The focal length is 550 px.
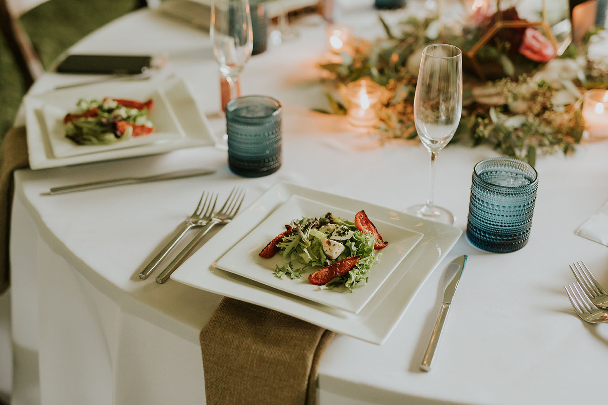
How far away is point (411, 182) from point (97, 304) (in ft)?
2.17

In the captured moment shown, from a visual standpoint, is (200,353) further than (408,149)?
No

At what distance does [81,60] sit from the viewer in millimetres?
1670

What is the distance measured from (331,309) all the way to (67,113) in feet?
2.90

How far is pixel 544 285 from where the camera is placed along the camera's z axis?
0.86 metres

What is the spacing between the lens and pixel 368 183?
118 cm

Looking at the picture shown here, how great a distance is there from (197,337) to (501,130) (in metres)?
0.87

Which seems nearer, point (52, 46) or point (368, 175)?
point (368, 175)

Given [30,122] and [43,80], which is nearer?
[30,122]

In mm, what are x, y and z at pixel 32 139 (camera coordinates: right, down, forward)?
(-587, -136, 1206)

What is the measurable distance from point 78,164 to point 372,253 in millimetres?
686

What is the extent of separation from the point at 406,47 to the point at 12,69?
220 centimetres

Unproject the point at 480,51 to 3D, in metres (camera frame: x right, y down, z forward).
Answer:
(0.45, -0.39, 1.42)

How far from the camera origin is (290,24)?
2127mm

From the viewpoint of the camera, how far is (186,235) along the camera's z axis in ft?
3.24

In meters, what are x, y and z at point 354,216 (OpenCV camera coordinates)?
(0.09, 0.02, 0.97)

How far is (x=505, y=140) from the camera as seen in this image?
128 centimetres

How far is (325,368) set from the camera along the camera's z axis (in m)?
0.72

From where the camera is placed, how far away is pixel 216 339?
748 mm

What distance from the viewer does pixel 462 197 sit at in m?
1.12

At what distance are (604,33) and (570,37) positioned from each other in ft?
1.62

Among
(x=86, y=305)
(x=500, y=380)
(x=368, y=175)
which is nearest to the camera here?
(x=500, y=380)

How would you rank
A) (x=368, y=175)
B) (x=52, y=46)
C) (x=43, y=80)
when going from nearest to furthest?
1. (x=368, y=175)
2. (x=43, y=80)
3. (x=52, y=46)
